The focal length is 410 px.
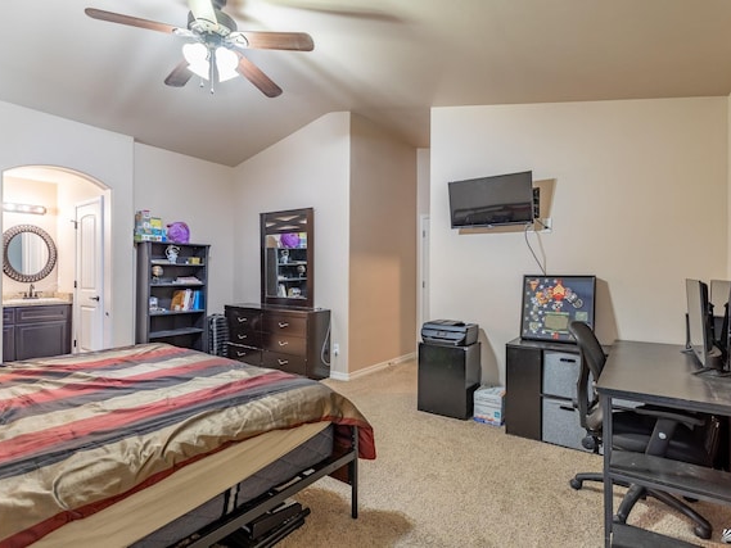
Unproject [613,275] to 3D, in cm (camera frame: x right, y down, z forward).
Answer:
(189, 1, 312)

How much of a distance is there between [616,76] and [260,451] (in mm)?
3130

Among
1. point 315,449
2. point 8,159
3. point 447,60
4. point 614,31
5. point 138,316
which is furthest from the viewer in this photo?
point 138,316

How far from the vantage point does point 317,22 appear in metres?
2.70

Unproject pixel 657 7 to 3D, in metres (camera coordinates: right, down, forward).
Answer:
(1.45, -1.33, 2.04)

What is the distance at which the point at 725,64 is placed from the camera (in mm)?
2423

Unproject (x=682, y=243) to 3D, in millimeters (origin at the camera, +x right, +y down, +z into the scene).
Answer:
(2258, -219, 2908)

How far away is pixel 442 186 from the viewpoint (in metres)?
3.87

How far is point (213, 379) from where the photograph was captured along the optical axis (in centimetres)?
204

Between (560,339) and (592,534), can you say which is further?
(560,339)

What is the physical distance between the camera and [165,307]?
4.94m

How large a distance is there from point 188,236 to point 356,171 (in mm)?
2241

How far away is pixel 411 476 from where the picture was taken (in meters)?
2.44

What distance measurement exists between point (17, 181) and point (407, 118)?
16.0ft

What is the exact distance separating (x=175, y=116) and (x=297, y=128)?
4.32 ft

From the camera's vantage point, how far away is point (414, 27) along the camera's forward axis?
8.43 feet

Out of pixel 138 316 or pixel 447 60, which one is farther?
pixel 138 316

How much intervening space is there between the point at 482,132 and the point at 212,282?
3.81 meters

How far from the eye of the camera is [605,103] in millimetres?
3144

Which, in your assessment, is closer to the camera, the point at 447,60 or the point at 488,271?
the point at 447,60

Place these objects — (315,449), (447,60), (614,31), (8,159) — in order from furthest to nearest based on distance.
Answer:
(8,159), (447,60), (614,31), (315,449)

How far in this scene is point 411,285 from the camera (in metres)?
5.56

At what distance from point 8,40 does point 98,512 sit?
11.1ft
